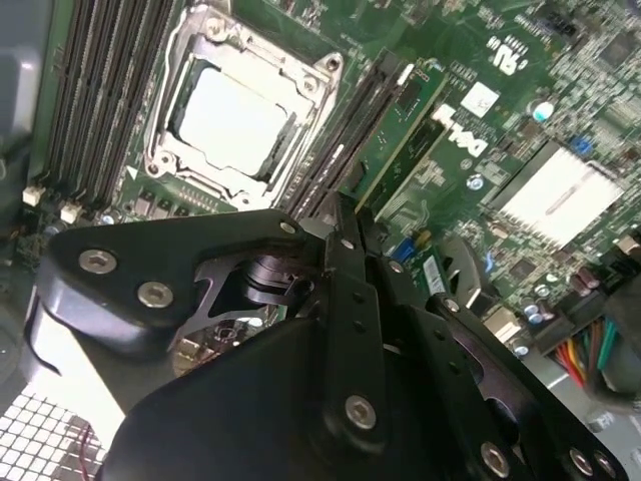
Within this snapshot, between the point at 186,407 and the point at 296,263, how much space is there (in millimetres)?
63

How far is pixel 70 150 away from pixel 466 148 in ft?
0.67

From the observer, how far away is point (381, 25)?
0.17 m

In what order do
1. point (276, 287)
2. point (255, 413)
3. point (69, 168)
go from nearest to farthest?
point (255, 413) → point (276, 287) → point (69, 168)

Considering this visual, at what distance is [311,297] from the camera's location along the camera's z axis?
10.6 cm

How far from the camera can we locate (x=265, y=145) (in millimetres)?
196

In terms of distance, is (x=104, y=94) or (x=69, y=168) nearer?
(x=104, y=94)

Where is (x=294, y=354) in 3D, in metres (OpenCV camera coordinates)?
(-0.005, 0.024, 0.080)

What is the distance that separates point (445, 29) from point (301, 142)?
0.08 metres

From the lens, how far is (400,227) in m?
0.22

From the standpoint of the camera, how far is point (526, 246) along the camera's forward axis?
0.22m

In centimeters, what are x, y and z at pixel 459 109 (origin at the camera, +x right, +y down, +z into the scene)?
(6.6, -6.0, 18.6)

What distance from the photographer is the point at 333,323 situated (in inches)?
3.29

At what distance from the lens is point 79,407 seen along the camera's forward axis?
0.246ft

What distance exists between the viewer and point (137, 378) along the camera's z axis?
0.07 meters

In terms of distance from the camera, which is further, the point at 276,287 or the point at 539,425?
the point at 276,287

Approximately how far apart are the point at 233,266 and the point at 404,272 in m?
0.06

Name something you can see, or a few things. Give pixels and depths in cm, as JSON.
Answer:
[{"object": "processor", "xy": [232, 119], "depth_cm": 18.9}]
